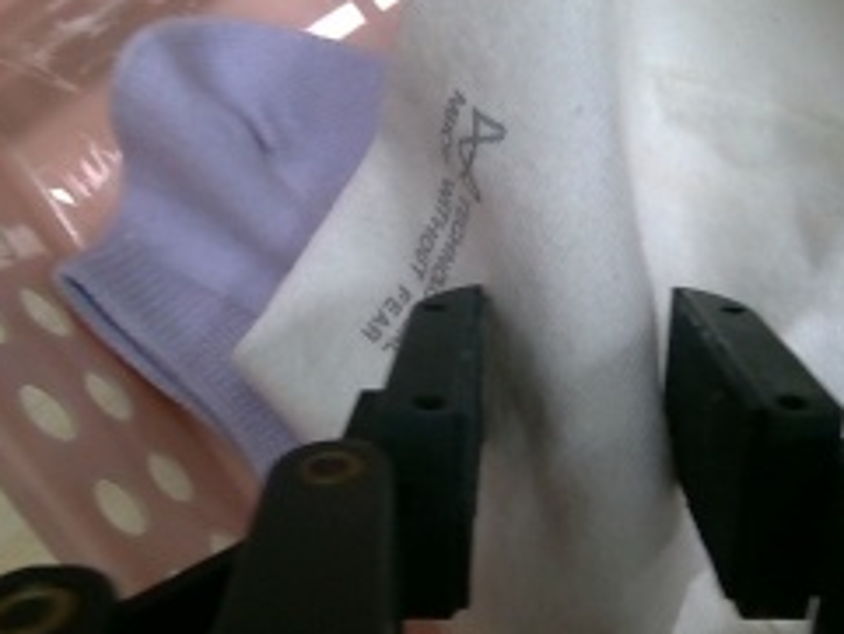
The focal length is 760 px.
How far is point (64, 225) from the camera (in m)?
0.129
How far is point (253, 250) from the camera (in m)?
0.126
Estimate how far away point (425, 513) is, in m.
0.075
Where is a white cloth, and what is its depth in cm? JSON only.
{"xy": [681, 117], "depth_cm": 10.2}
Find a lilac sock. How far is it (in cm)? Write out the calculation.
Pixel: (243, 99)
Endpoints: (167, 389), (262, 27)
Span in the image = √((262 - 167)² + (389 - 27)²) = 374 px
Real span ≈ 6.1 cm
Distance = focal length · real span / span in the image = 760 · 6.1 / 374 = 12.4 cm
